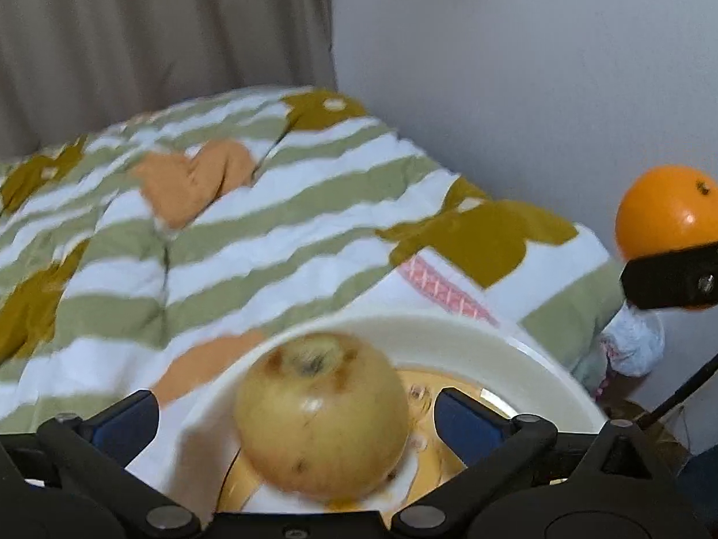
Assess: is the yellow apple narrow enough for a finger spread of 10 centimetres? Answer yes or no.
yes
The cream bowl near (497, 340) is the target. Which way does the yellow apple have to move in the image to reach it, right or left?
right
